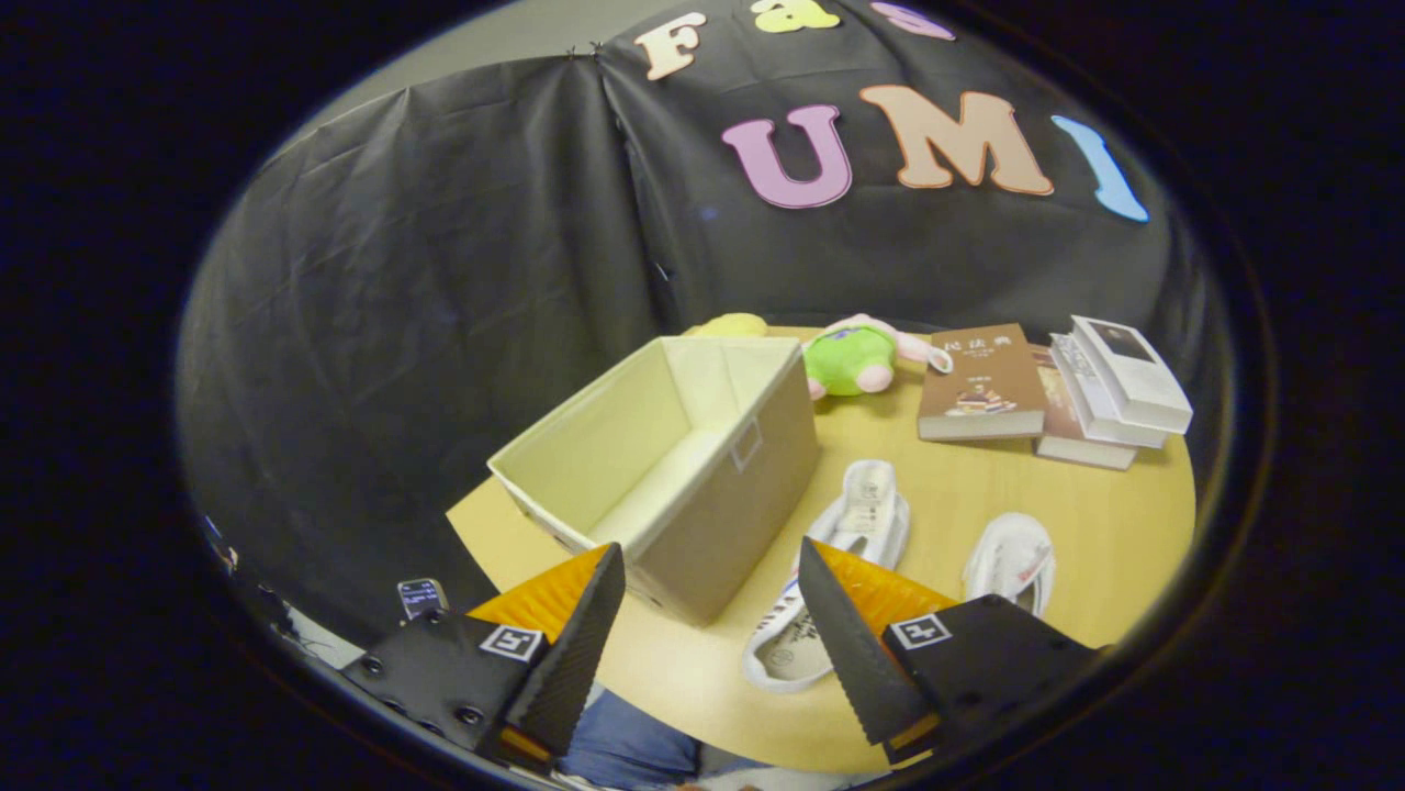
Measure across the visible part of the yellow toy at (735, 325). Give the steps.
Physical size ≈ 14.2 cm
Endpoints: (695, 325), (768, 325)
Size in pixels = 768 − 695 = 73 px
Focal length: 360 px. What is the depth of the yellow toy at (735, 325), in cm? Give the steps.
Distance = focal length × physical size ÷ size in pixels = 360 × 14.2 ÷ 73 = 70.0 cm
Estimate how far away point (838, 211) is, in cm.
69.2
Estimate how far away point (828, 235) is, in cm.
74.5
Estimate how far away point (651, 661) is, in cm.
24.0
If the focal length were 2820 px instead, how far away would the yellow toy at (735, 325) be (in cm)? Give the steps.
Distance = focal length × physical size ÷ size in pixels = 2820 × 14.2 ÷ 73 = 548.5 cm
